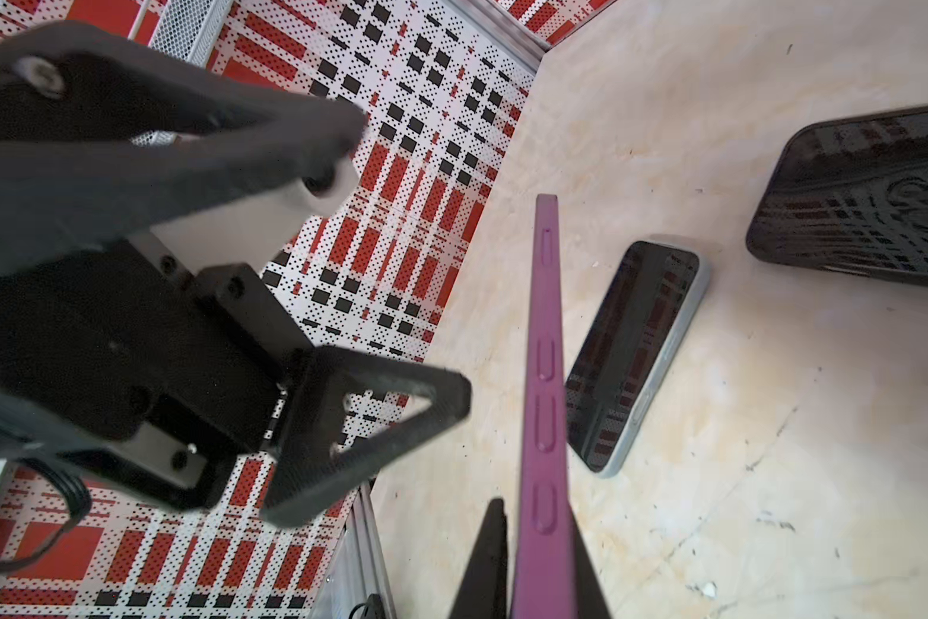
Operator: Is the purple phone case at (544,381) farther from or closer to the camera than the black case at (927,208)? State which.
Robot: Closer.
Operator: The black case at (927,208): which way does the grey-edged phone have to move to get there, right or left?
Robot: Right.
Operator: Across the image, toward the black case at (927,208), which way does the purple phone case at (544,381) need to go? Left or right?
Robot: Right.
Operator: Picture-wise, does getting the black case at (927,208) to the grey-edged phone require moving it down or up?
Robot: Down.
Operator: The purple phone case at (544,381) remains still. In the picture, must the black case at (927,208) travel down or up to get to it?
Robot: Down.
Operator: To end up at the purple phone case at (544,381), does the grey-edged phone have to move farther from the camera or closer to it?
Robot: Closer.
